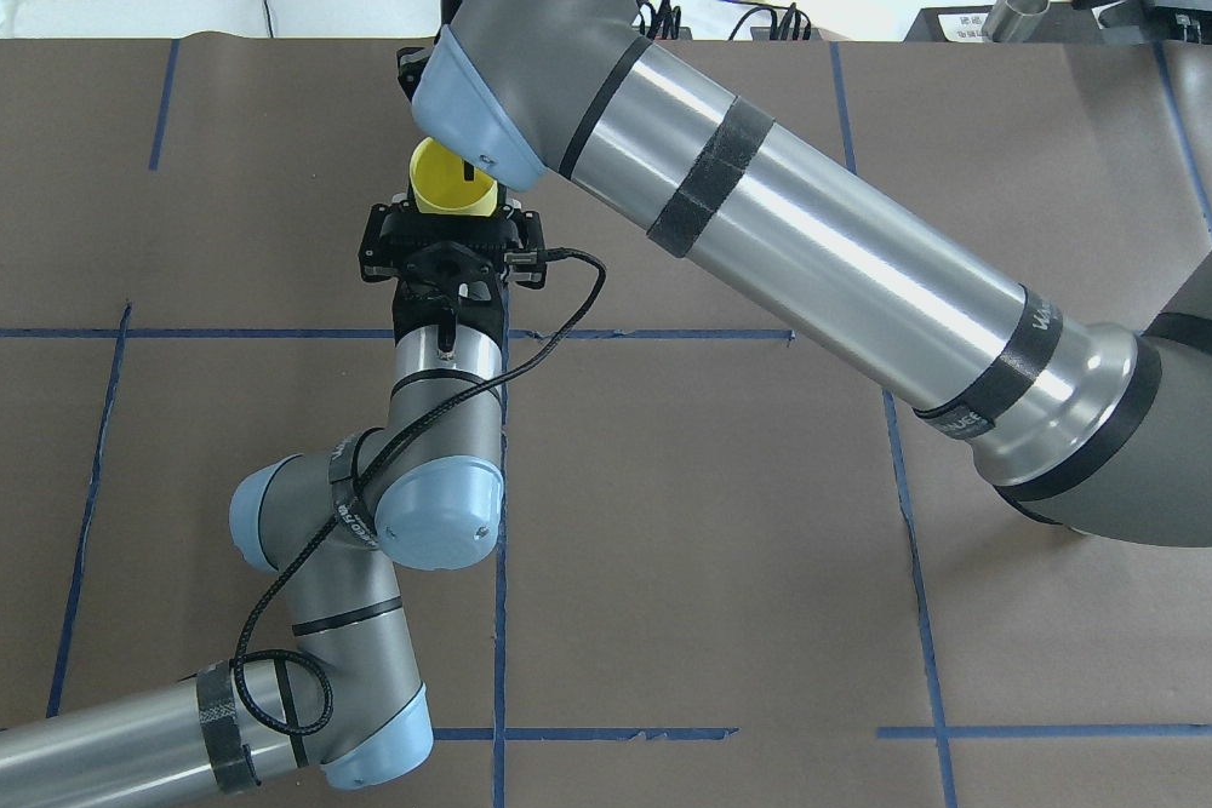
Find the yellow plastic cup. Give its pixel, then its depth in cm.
(438, 182), 63.6 cm
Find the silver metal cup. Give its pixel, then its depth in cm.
(1007, 21), 107.6 cm
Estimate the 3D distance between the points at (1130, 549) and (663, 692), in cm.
47.9
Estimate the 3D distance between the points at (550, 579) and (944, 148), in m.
0.69
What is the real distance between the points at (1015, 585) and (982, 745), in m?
0.15
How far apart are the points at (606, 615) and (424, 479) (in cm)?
35.3
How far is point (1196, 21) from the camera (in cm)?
116.1
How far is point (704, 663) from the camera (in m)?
0.78
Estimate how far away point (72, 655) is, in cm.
77.6
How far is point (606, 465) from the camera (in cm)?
85.0
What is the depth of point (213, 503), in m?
0.82
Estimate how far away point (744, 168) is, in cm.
38.6
